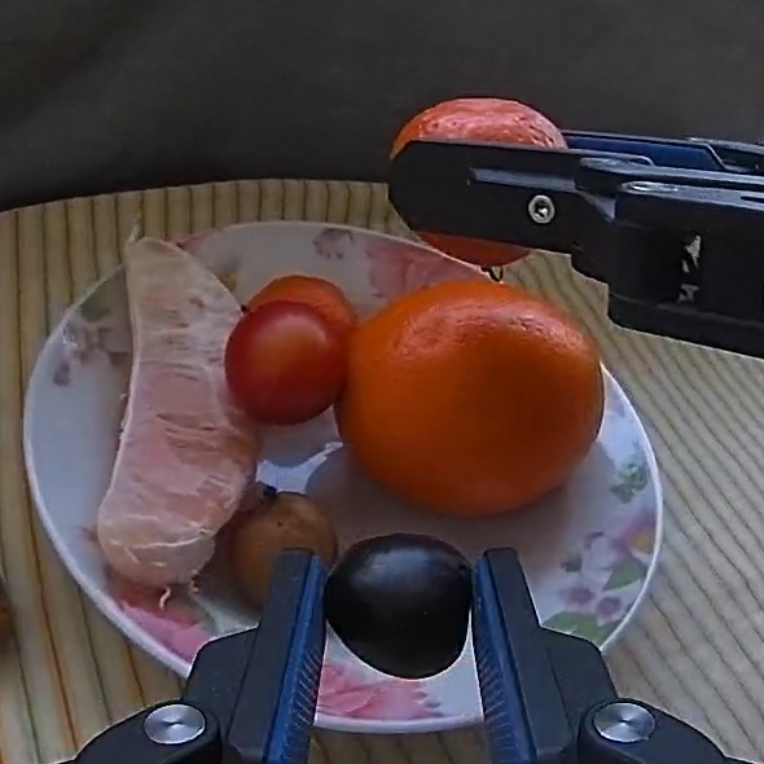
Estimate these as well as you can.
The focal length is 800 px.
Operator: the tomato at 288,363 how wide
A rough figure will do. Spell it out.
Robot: three centimetres
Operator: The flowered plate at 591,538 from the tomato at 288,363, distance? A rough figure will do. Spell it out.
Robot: ten centimetres
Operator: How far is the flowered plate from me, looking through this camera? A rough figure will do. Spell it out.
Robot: twenty-two centimetres
